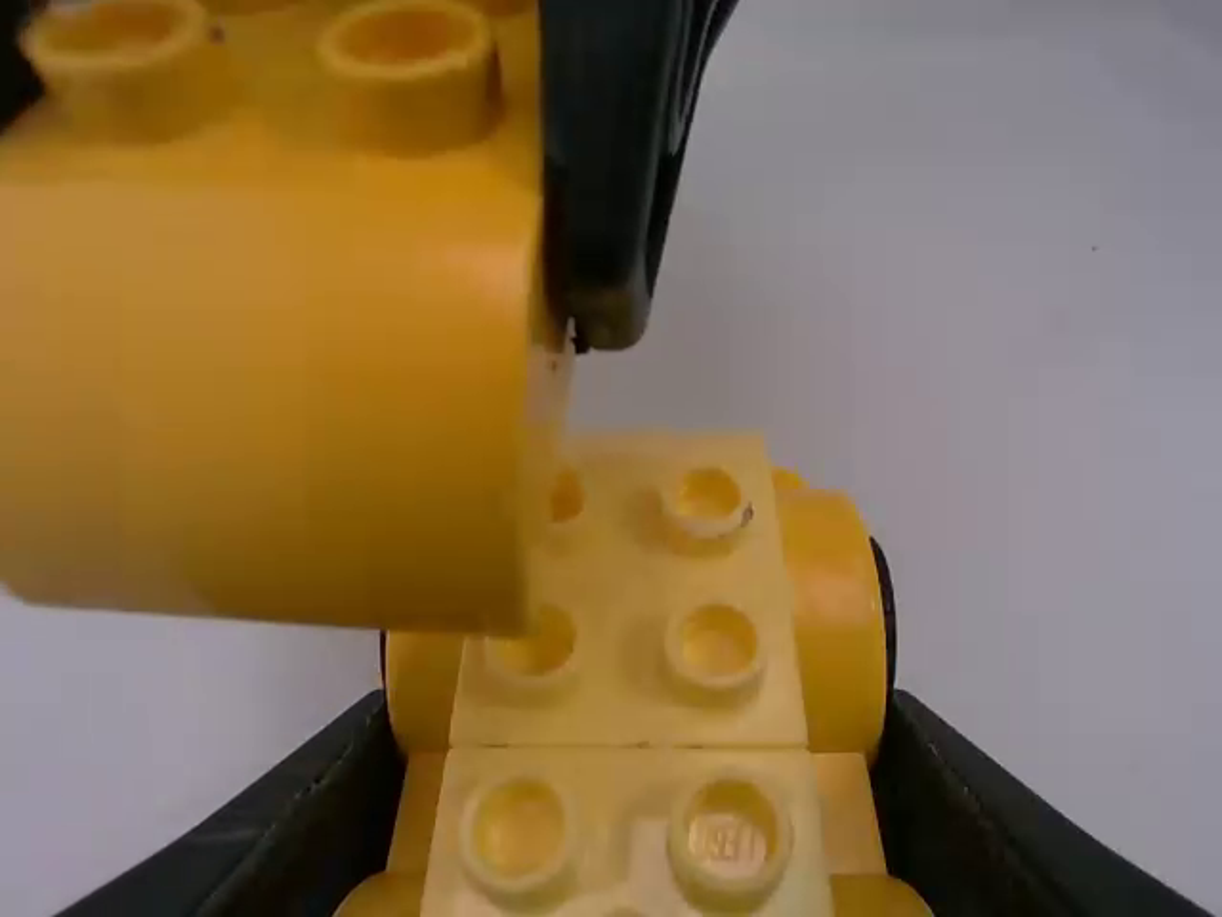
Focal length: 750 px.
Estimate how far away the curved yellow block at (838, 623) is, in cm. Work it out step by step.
Real span ≈ 3.0 cm
Opposite edges: (820, 491), (856, 750)
Apparent span = √((856 - 820)² + (750 - 491)²) = 261 px
Depth = focal length · real span / apparent span = 750 · 3.0 / 261 = 8.6 cm
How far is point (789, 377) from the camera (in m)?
0.152
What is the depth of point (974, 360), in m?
0.152
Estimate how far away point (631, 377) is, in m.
0.154
